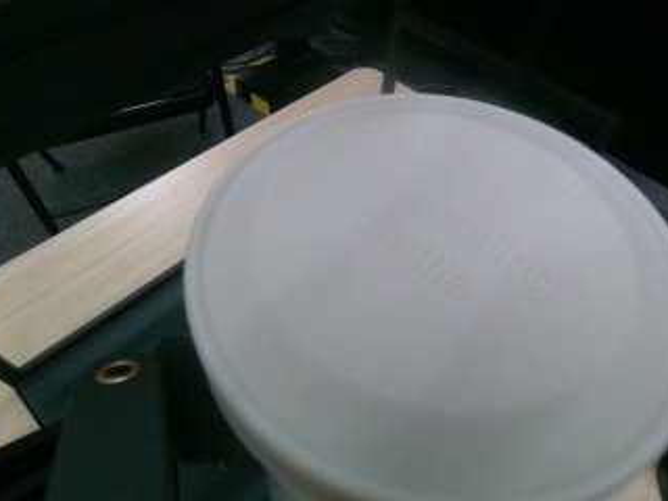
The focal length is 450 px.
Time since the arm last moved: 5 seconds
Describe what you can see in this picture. A round white lid with raised lettering fills much of the view, with a light wooden surface, dark gripper parts and a dim floor behind it.
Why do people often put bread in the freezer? Freezing bread keeps it from going stale or mouldy for longer.
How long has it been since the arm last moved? It has been 5 seconds since the arm last moved.
At what distance from the camera does the spot at [393, 249] appear, in inches? Answer in a sentence. The distance from the camera to the spot at [393, 249] is 2.9 in.
how far away is the lid @ [443, 282] from the camera in this shot
Report lengths in inches. Answer in a sentence. The z-distance from the camera to the lid @ [443, 282] is 2.7 in.
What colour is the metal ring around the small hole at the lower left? The ring is a brassy gold colour.
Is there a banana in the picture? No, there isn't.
